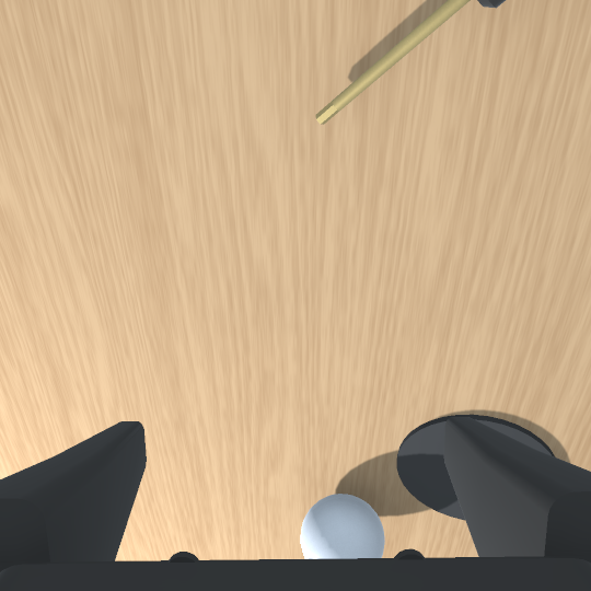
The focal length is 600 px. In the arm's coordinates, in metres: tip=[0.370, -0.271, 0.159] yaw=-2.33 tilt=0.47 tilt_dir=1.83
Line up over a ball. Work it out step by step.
Ball: at (342, 530)
Where the gripper would land: (376, 184)
Gap right in the picture ≈ -0.001 m
Gap up in the picture ≈ -0.221 m
Picture right, in the arm's axes = (cos(yaw), sin(yaw)) = (cos(-2.33), sin(-2.33)) = (-0.688, -0.725)
Picture up, in the arm's axes = (-sin(yaw), cos(yaw)) = (0.725, -0.688)
Move = gap right × picture right + gap up × picture up = -0.001 × (-0.688, -0.725) + (-0.221) × (0.725, -0.688) = (-0.160, 0.153) m
Goal = tip + move = (0.370, -0.271) + (-0.160, 0.153) = (0.210, -0.118) m
Distance to move = √((-0.160)² + 0.153²) = 0.221 m
Lined up already (within 0.02 m)? 0.221 ≥ 0.02, so no
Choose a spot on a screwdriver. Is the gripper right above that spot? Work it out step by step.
Screwdriver: at (396, 55)
Where the gripper would land: (376, 184)
Gap right in the picture ≈ 0.005 m
Gap up in the picture ≈ 0.063 m
Picture right, in the arm's axes = (cos(yaw), sin(yaw)) = (cos(-2.33), sin(-2.33)) = (-0.688, -0.725)
Picture up, in the arm's axes = (-sin(yaw), cos(yaw)) = (0.725, -0.688)
Move = gap right × picture right + gap up × picture up = 0.005 × (-0.688, -0.725) + 0.063 × (0.725, -0.688) = (0.042, -0.047) m
Goal = tip + move = (0.370, -0.271) + (0.042, -0.047) = (0.412, -0.318) m
Distance to move = √(0.042² + (-0.047)²) = 0.063 m
Lined up (within 0.02 m)? 0.063 ≥ 0.02, so no
